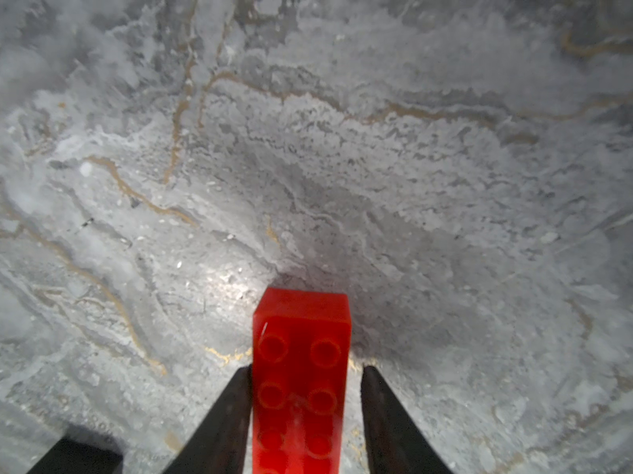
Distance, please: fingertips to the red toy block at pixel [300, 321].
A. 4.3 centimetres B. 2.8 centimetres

B

